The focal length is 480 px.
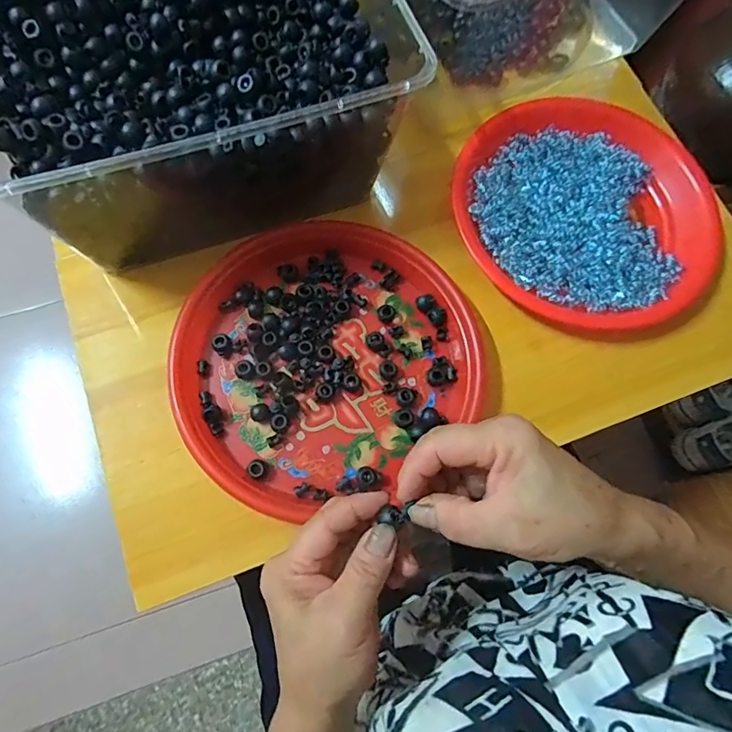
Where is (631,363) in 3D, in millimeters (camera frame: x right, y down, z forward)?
(225, -2, 434)

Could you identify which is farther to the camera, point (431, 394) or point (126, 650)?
point (126, 650)

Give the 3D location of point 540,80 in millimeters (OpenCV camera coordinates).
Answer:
(176, -292, 510)

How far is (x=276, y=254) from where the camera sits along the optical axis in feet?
1.31

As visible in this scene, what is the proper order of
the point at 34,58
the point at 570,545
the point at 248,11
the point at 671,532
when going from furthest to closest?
the point at 248,11 > the point at 34,58 > the point at 671,532 > the point at 570,545

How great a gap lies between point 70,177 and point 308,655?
0.954 ft

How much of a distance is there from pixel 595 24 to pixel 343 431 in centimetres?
51.9

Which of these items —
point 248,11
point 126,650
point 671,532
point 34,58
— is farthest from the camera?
point 126,650

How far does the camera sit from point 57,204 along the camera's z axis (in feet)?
0.99

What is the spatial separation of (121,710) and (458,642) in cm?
70.7

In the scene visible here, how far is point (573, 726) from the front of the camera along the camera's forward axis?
20.1cm

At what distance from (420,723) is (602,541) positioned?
118 mm

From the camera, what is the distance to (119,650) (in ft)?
3.24

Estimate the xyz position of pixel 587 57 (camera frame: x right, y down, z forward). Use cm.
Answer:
(22.5, -31.7, 51.6)

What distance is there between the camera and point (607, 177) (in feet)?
1.51

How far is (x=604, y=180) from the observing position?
45.9 centimetres

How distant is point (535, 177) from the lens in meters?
0.45

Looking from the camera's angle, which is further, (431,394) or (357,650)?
(431,394)

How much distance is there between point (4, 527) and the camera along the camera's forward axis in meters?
0.91

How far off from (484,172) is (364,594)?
1.227 feet

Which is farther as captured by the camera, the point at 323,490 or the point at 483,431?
the point at 323,490

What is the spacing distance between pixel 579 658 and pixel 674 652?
0.04 metres

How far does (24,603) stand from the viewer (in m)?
0.90
